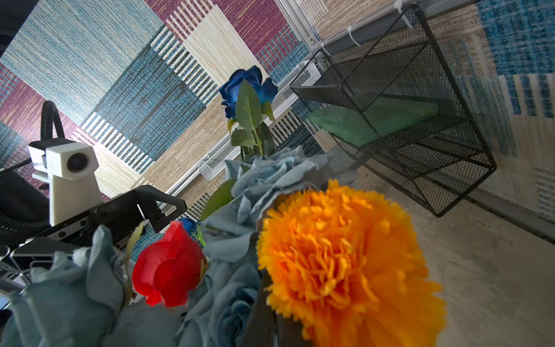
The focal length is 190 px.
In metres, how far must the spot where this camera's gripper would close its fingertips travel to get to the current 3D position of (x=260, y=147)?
0.176

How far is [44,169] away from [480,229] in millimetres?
666

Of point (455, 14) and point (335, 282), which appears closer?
point (335, 282)

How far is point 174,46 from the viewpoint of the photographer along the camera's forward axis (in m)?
0.565

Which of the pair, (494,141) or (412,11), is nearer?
(412,11)

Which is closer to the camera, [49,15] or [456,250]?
[456,250]

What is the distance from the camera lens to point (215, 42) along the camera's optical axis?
1.889 ft

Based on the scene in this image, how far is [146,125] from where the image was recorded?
0.628 meters

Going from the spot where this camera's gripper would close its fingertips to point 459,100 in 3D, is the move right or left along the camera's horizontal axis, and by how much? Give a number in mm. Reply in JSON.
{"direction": "right", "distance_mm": 266}

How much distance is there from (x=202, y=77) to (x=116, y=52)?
23.5 cm

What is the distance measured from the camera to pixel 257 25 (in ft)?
1.885

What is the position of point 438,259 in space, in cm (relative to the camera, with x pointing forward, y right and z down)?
(37.8, 32.0, 15.8)

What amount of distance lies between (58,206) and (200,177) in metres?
0.502

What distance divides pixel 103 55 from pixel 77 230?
555 mm

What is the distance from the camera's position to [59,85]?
55.9 centimetres

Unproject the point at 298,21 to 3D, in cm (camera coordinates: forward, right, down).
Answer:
(56.7, 7.1, -40.7)

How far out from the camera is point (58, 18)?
1.672ft

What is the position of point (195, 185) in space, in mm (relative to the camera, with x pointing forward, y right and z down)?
(727, -292, 49)

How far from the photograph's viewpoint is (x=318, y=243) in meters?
0.078

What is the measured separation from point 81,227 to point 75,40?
588 millimetres

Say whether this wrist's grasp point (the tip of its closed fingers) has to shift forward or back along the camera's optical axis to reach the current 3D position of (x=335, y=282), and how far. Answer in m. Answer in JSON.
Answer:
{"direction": "back", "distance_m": 0.025}

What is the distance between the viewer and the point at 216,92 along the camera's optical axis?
623 mm

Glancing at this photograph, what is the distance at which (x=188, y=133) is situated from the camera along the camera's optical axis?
2.155 feet

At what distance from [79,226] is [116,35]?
1.827 feet

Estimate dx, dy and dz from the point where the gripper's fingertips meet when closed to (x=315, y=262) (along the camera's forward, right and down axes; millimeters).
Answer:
(-20, 15, -18)

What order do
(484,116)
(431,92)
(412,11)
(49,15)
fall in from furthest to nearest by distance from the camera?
(49,15), (431,92), (484,116), (412,11)

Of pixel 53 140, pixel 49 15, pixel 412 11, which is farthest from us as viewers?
pixel 49 15
